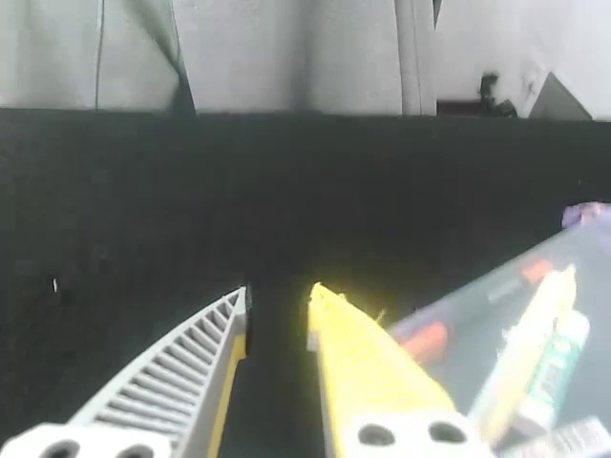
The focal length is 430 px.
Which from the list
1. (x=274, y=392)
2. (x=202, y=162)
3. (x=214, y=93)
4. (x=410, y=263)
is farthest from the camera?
(x=214, y=93)

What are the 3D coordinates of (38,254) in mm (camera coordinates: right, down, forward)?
(-198, 24, 336)

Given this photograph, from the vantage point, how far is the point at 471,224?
35.1cm

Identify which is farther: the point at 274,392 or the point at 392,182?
the point at 392,182

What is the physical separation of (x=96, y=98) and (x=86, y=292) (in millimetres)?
330

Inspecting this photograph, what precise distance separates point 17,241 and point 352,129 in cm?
32.0

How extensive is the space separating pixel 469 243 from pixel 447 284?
48 mm

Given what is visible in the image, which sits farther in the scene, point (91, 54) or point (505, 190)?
point (91, 54)

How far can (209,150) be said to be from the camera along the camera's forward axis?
0.43 metres

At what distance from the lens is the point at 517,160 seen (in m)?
0.41

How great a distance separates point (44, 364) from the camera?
0.27m

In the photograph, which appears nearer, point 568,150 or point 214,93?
point 568,150

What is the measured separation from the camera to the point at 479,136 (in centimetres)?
43.4

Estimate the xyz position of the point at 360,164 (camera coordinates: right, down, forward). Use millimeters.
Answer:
(62, -55, 411)

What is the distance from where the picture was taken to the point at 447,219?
1.164 feet

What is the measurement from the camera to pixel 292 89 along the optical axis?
1.735 ft

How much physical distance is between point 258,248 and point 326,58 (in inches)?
11.30

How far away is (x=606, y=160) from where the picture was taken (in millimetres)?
406

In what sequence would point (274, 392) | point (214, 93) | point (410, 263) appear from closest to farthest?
point (274, 392) → point (410, 263) → point (214, 93)

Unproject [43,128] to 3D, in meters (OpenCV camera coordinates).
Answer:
(-0.271, -0.102, 0.469)

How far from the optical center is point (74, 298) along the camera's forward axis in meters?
0.30

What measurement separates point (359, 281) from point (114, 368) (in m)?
0.17

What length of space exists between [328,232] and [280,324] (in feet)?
0.30
